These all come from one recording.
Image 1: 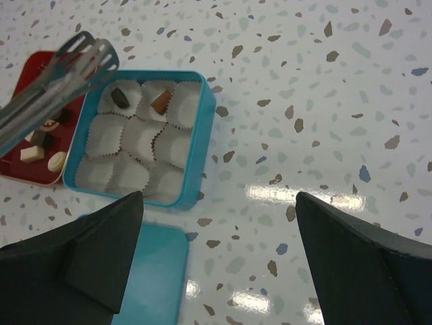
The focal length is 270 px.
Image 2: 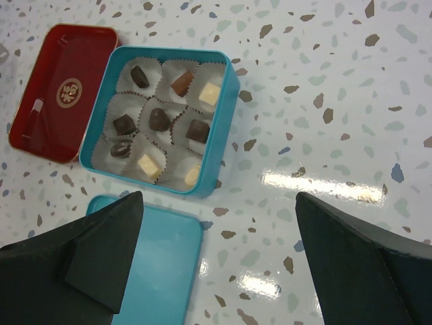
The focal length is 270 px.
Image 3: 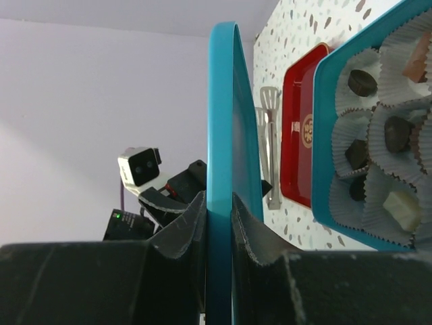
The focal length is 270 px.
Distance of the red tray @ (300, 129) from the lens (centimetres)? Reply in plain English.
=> Somewhere near 47.3 centimeters.
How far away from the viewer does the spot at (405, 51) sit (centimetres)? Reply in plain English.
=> I'd estimate 22.9 centimeters.
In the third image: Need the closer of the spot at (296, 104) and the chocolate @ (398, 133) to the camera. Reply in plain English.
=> The chocolate @ (398, 133) is closer to the camera.
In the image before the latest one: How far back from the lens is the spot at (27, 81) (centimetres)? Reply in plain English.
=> The camera is 47.0 centimeters from the spot at (27, 81).
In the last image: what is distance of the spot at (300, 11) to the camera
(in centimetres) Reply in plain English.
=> About 48.4 centimeters.
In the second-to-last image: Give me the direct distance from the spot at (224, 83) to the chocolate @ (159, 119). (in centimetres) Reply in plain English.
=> It's about 11.2 centimeters.
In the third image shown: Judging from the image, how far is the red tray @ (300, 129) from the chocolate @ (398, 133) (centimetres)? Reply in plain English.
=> Looks like 24.2 centimeters.
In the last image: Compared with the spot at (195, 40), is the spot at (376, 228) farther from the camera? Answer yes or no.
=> No.
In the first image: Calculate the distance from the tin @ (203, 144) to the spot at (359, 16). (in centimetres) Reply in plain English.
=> My estimate is 29.0 centimeters.
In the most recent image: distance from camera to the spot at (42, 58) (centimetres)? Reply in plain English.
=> 76.9 centimeters from the camera.
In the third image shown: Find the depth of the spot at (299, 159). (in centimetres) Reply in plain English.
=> Somewhere near 47.9 centimeters.
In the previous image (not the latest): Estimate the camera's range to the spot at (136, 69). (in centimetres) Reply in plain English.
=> 40.6 centimeters, roughly.
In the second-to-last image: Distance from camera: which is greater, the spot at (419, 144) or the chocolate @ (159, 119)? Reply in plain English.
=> The chocolate @ (159, 119) is further away.
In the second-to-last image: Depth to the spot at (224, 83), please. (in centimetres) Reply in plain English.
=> About 32.4 centimeters from the camera.
